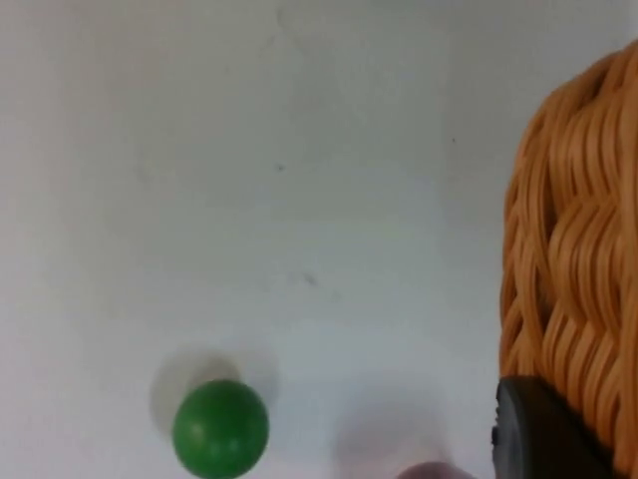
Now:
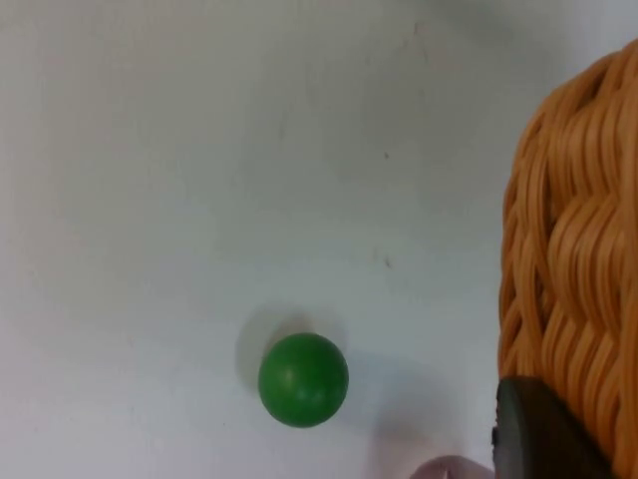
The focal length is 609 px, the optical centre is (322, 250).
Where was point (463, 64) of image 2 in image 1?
[345, 40]
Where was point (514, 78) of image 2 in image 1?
[418, 36]
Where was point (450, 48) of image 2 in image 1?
[324, 27]
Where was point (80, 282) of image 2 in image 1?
out of view
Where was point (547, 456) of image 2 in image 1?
on the gripper
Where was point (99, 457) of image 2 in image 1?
out of view
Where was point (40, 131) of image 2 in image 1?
out of view
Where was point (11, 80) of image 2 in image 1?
out of view
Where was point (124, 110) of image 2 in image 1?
out of view
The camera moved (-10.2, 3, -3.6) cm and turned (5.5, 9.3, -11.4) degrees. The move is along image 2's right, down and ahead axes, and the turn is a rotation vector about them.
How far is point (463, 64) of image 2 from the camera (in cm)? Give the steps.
Same point in image 1: (345, 40)
Lens distortion: small
Corrected for the turn = (345, 40) rotated by (-5.5, -9.3, 11.4) degrees = (282, 102)
Disparity in x = 282 - 463 = -181 px
Pixels from centre = 282 - 322 = -40 px
Depth = (focal length · move right - pixels from centre · move ahead) / disparity = (609 · (-10.2) - (-40) · (-3.6)) / (-181) = (-6211.8 - 144) / (-181) = -6355.8 / (-181) = 35.1 cm
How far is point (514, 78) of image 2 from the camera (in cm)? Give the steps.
Same point in image 1: (418, 36)
Lens distortion: small
Corrected for the turn = (418, 36) rotated by (-5.5, -9.3, 11.4) degrees = (351, 115)
Disparity in x = 351 - 514 = -163 px
Pixels from centre = 351 - 322 = 29 px
Depth = (focal length · move right - pixels from centre · move ahead) / disparity = (609 · (-10.2) - 29 · (-3.6)) / (-163) = (-6211.8 - (-104.4)) / (-163) = -6107.4 / (-163) = 37.5 cm
